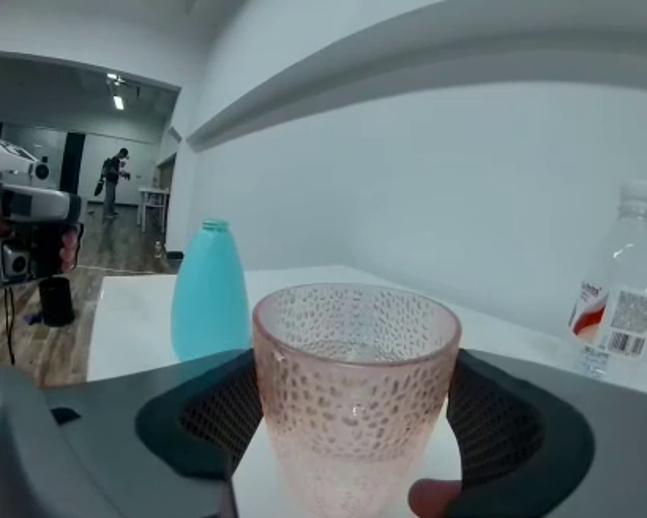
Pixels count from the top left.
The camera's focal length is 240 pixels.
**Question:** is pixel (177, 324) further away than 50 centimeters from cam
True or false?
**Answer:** False

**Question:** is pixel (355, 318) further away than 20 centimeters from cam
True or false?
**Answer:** False

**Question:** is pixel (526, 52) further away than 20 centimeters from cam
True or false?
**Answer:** True

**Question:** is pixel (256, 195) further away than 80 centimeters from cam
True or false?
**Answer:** True

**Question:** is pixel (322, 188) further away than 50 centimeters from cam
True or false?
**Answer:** True

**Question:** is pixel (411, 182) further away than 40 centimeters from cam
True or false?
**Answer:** True

